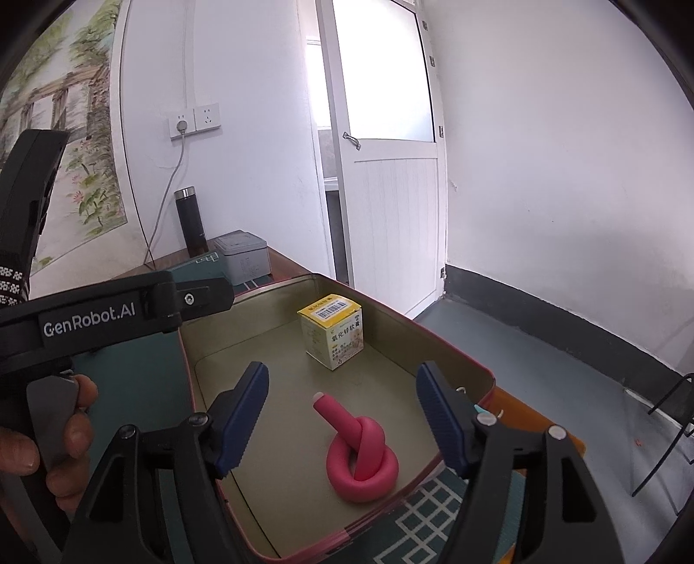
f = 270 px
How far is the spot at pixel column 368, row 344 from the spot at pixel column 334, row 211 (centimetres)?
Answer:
89.6 centimetres
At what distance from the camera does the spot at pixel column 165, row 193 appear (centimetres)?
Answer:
66.5 centimetres
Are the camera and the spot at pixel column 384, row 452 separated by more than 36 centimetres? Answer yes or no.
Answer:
No
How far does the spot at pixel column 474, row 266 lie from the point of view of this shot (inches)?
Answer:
58.1 inches
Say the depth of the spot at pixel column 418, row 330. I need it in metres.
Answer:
0.211 metres
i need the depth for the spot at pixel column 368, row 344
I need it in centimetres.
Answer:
28.0 centimetres
